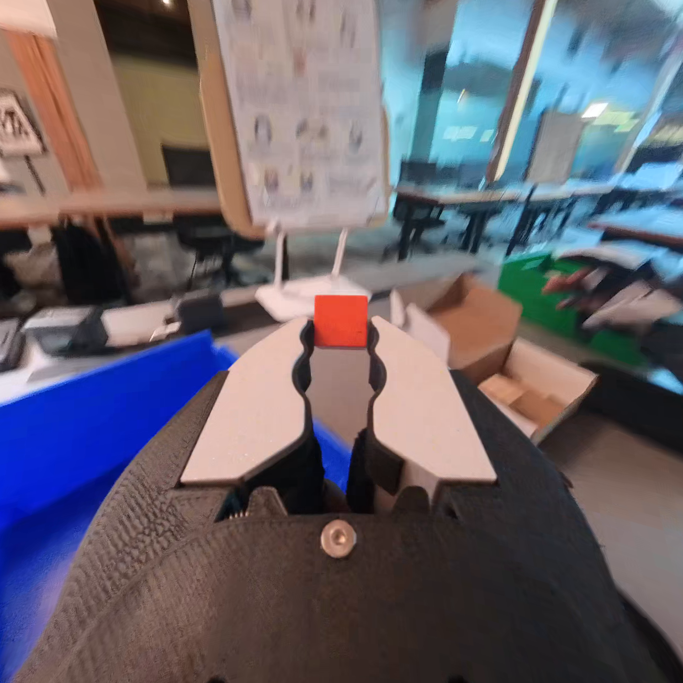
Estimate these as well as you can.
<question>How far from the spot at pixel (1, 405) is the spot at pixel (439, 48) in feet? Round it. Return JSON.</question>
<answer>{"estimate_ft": 21}</answer>
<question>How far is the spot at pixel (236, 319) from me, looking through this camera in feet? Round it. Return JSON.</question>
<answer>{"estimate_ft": 2}</answer>
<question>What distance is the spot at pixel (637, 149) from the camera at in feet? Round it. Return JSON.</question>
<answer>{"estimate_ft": 15}</answer>
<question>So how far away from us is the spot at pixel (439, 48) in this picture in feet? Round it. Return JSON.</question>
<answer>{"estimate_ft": 15}</answer>
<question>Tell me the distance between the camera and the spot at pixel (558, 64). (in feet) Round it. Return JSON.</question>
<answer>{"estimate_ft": 14}</answer>
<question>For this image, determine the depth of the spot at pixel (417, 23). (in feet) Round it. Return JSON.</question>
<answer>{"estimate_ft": 15}</answer>
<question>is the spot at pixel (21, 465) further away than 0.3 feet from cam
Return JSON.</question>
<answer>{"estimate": true}</answer>
